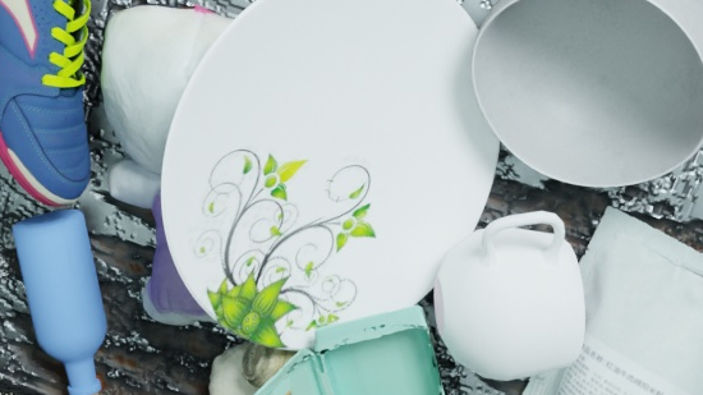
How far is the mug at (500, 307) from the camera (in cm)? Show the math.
Endpoints: (510, 214), (510, 380)
Actual size ≈ 9.7 cm
Size in the image = 380 - 214 = 166 px
Focal length ≈ 1170 px
Distance from the camera = focal length × actual size / size in the image = 1170 × 9.7 / 166 = 68.4 cm
